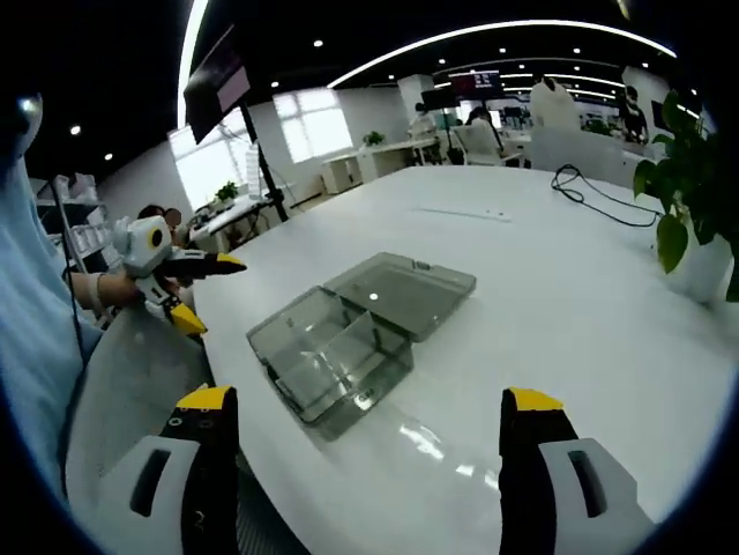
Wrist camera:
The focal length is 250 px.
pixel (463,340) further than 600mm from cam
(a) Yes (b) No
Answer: (b) No
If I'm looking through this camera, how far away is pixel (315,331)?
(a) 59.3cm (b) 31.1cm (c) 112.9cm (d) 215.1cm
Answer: (b) 31.1cm
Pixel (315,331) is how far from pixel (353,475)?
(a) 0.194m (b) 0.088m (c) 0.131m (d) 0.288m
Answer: (a) 0.194m
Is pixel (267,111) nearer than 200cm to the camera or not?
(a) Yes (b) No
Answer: (b) No
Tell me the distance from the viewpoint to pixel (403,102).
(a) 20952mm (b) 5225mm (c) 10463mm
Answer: (b) 5225mm
